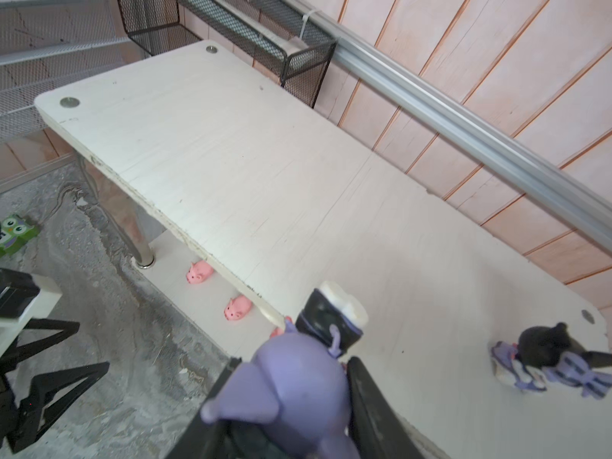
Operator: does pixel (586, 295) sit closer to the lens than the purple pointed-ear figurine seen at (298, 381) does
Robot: No.
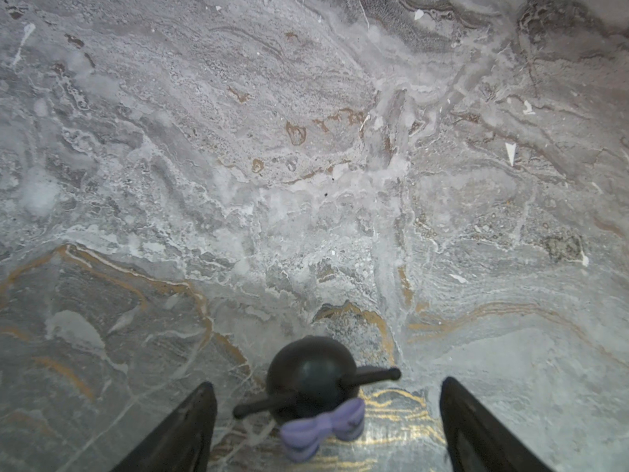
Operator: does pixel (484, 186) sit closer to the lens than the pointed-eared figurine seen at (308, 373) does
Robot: No.
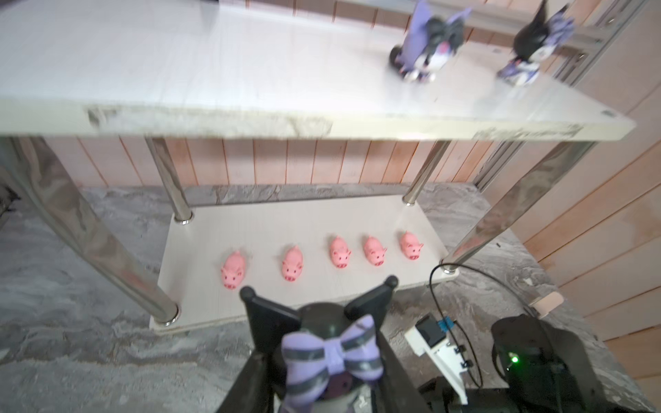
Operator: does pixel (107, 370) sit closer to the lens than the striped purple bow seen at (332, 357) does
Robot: No.
